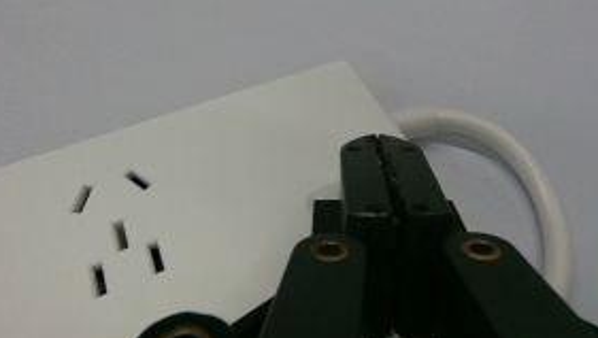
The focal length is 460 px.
depth diff the spot at pixel 41,92 - the spot at pixel 233,96	4 cm
camera range to the spot at pixel 494,88	17 cm
the spot at pixel 399,86 vs the spot at pixel 109,137 closest	The spot at pixel 109,137
